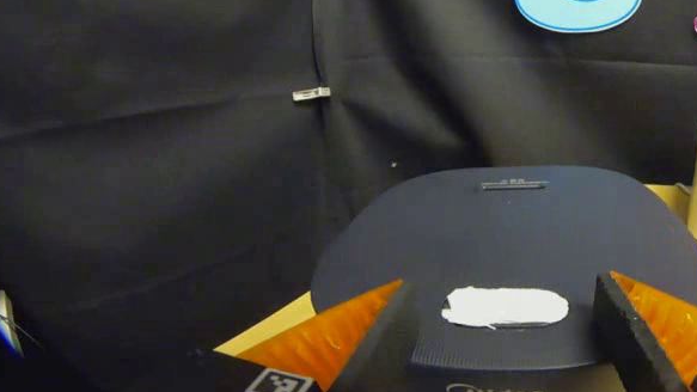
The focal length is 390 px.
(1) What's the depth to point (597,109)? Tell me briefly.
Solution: Measured from the camera, point (597,109) is 0.625 metres away.
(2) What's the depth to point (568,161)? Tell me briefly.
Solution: Measured from the camera, point (568,161) is 0.708 metres away.
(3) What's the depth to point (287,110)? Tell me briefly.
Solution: Measured from the camera, point (287,110) is 0.942 metres away.
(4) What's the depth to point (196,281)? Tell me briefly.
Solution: Measured from the camera, point (196,281) is 0.844 metres away.
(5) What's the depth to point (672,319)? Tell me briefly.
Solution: Measured from the camera, point (672,319) is 0.085 metres away.
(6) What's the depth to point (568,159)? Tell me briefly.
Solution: Measured from the camera, point (568,159) is 0.705 metres away.
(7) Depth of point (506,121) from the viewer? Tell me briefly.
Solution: Point (506,121) has a depth from the camera of 0.748 metres.
